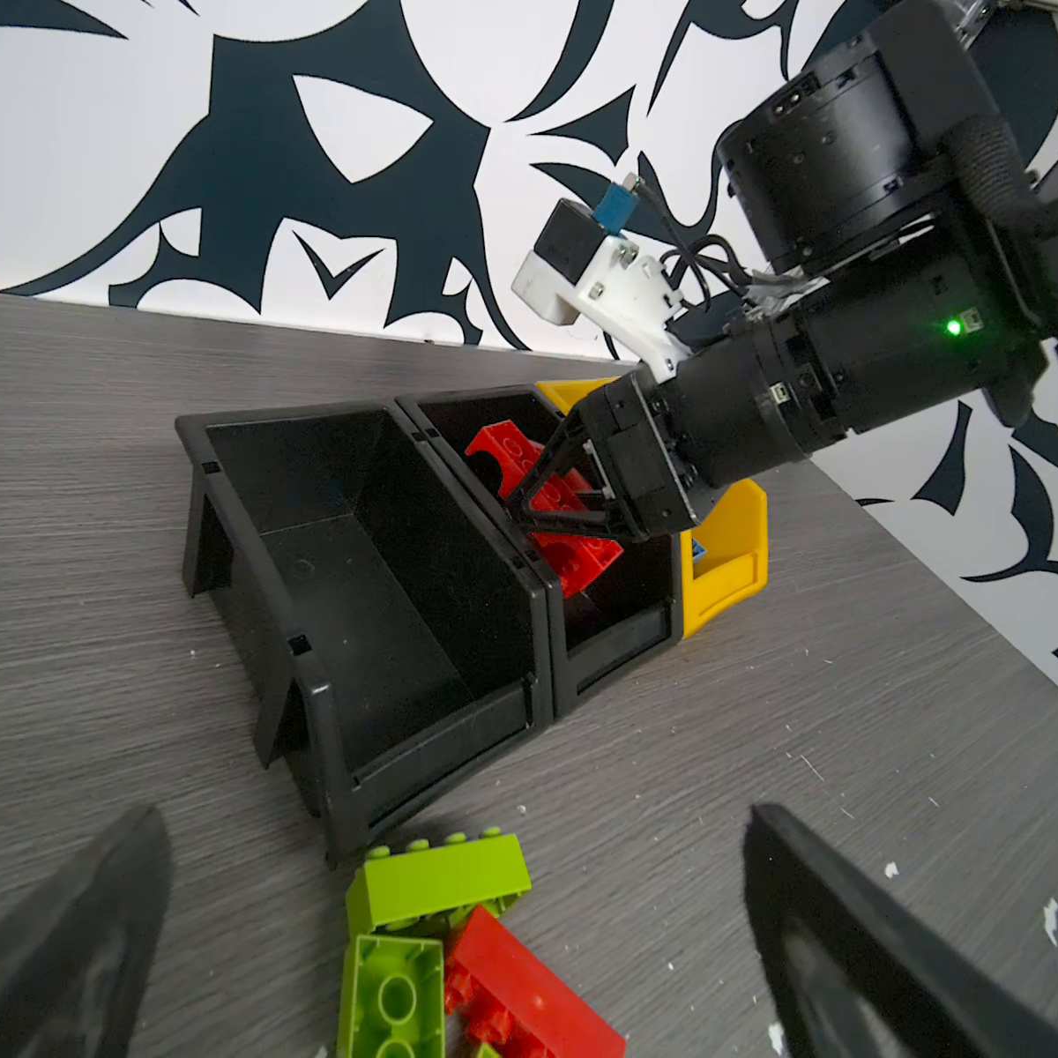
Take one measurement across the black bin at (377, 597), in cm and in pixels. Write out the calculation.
Physical span ≈ 18.8 cm
Edges: (226, 413), (469, 771)
Span in pixels = √((469 − 226)² + (771 − 413)²) = 433 px
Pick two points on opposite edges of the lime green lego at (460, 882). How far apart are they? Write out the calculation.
Physical span ≈ 6.9 cm
Edges: (347, 903), (526, 870)
Span in pixels = √((526 − 347)² + (903 − 870)²) = 182 px
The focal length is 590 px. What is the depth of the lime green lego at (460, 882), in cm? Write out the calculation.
Distance = focal length × physical span / span in pixels = 590 × 6.9 / 182 = 22.4 cm
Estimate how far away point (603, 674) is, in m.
0.313
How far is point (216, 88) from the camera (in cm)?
42.6
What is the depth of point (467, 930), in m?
0.209
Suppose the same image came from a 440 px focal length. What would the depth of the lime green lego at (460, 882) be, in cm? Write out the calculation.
Distance = focal length × physical span / span in pixels = 440 × 6.9 / 182 = 16.7 cm
